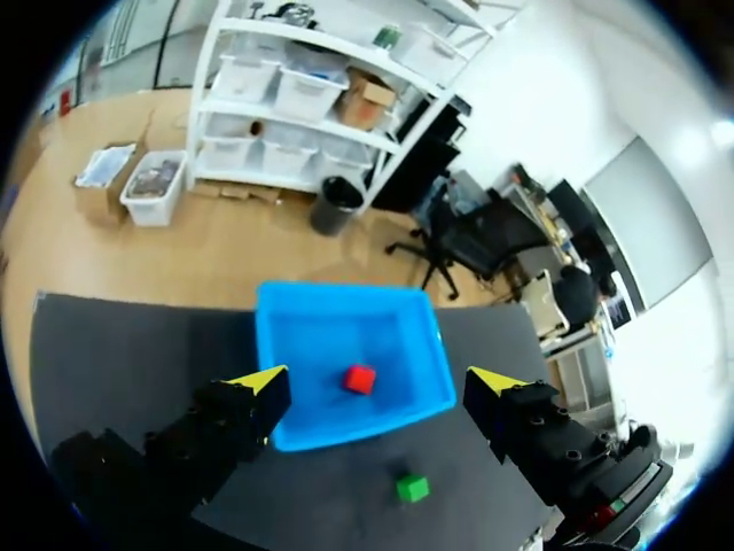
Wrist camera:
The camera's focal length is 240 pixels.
> Tell me the distance from the viewpoint to point (410, 129).
[A] 3.21 m
[B] 1.34 m
[C] 0.87 m
[D] 2.07 m
[B] 1.34 m
> Identify whichever of point (293, 418) and point (317, 265) lies farther from the camera.
[A] point (293, 418)
[B] point (317, 265)
[B] point (317, 265)
> how far away is point (201, 214) from the camera in this shot
[A] 10.64 m
[B] 1.01 m
[C] 2.21 m
[D] 4.85 m
[B] 1.01 m
> Find the distance between point (539, 141) and point (410, 129).
[A] 0.83 m
[B] 1.44 m
[C] 0.47 m
[D] 0.27 m
[B] 1.44 m
> Give the 3D distance separating point (293, 418) and point (317, 265).
[A] 5.33 m
[B] 1.82 m
[C] 1.07 m
[D] 3.12 m
[C] 1.07 m
